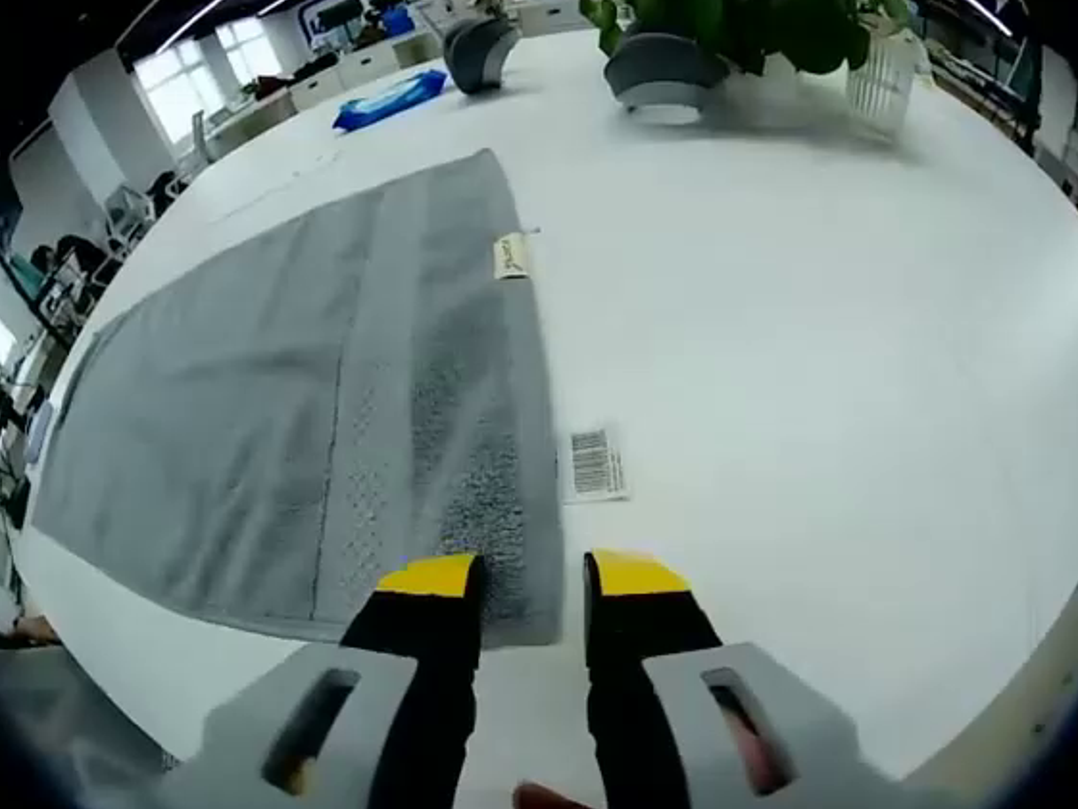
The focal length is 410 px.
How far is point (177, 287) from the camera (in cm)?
34.2
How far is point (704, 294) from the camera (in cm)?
17.8
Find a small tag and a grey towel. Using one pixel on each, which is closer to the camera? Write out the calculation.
Small tag: at (590, 452), depth ≈ 14.7 cm
Grey towel: at (314, 416), depth ≈ 18.3 cm
Compare the depths: 14.7 < 18.3
Answer: small tag
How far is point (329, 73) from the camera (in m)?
1.91
